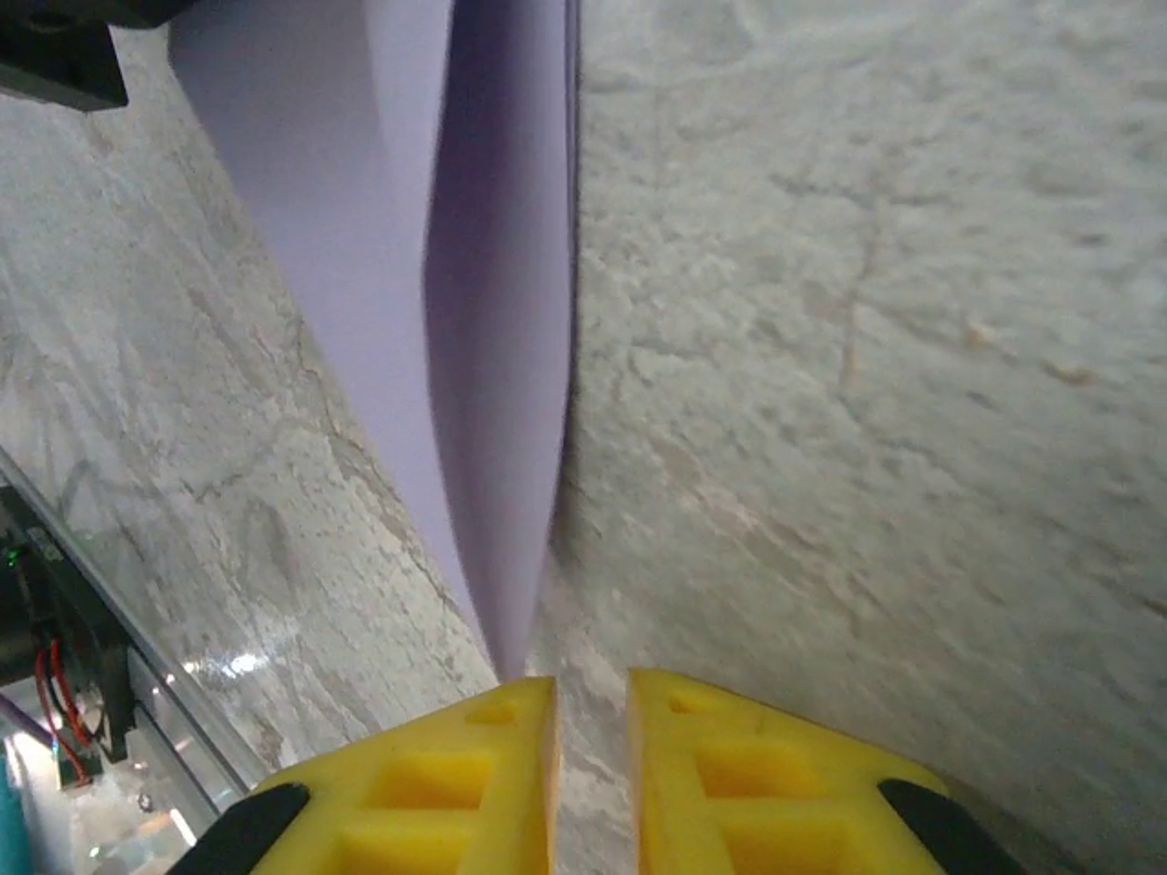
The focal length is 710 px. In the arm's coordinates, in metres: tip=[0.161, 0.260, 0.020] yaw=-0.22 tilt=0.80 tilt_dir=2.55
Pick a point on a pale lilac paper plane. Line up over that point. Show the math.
Pale lilac paper plane: at (394, 135)
Where the gripper would land: (630, 686)
Gap right in the picture ~ -0.040 m
Gap up in the picture ~ 0.078 m
Picture right, in the arm's axes = (cos(yaw), sin(yaw)) = (cos(-0.22), sin(-0.22)) = (0.976, -0.218)
Picture up, in the arm's axes = (-sin(yaw), cos(yaw)) = (0.218, 0.976)
Move = gap right * picture right + gap up * picture up = -0.040 * (0.976, -0.218) + 0.078 * (0.218, 0.976) = (-0.022, 0.085) m
New position = tip + move = (0.161, 0.260) + (-0.022, 0.085) = (0.139, 0.345) m
Distance to move = sqrt((-0.022)**2 + 0.085**2) = 0.088 m
Lined up to begin with (within 0.02 m)? 0.088 >= 0.02, so no
